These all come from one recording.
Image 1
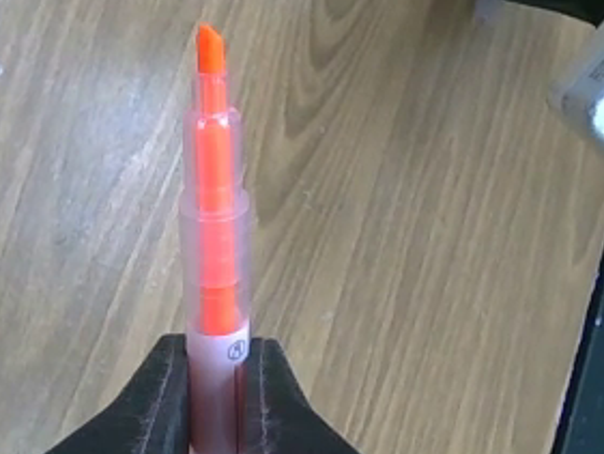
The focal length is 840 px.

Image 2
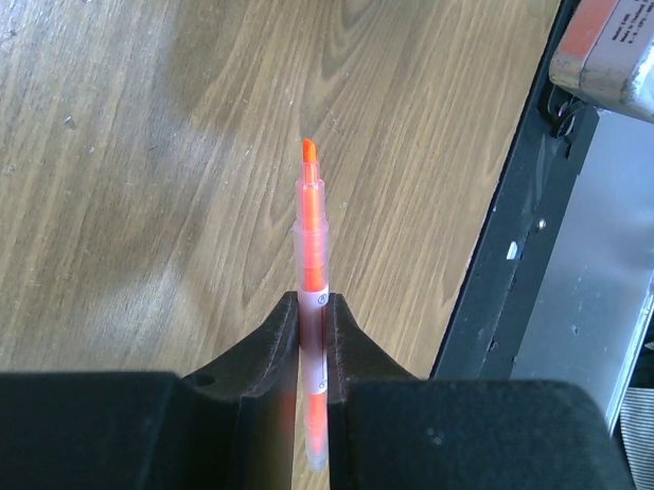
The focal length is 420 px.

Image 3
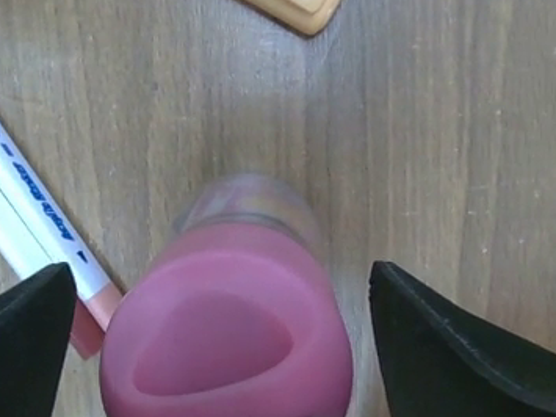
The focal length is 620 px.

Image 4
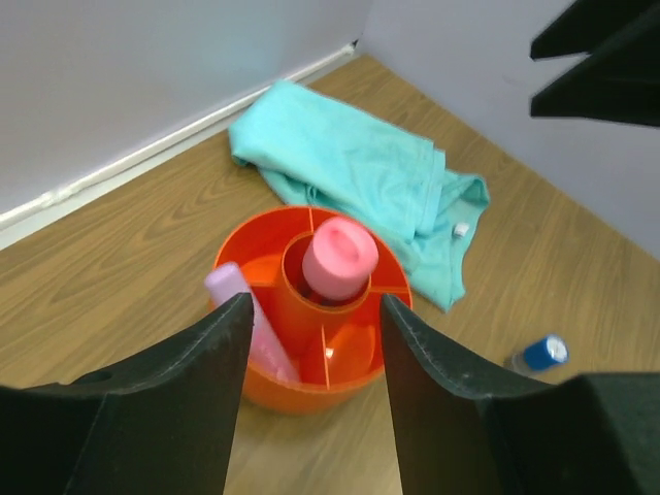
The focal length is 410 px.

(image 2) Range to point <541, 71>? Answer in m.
Roughly 0.350 m.
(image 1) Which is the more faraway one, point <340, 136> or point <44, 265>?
Point <340, 136>.
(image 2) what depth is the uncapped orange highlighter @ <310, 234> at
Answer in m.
Roughly 0.117 m.
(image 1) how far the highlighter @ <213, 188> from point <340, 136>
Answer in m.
Roughly 0.221 m.
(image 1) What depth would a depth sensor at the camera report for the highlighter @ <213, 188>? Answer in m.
Roughly 0.115 m.
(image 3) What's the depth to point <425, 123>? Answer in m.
Roughly 0.217 m.
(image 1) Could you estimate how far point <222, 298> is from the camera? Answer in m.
Roughly 0.124 m.
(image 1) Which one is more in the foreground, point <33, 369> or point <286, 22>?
Point <33, 369>.
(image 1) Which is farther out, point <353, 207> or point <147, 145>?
Point <353, 207>.
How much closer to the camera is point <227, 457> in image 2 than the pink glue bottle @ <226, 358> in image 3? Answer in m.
0.036 m.
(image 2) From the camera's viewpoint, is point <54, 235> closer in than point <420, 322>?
Yep.
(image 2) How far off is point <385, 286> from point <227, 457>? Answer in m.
Roughly 0.229 m.
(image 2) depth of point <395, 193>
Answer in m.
Roughly 0.269 m.
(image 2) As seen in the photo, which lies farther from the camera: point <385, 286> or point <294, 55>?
Point <385, 286>.
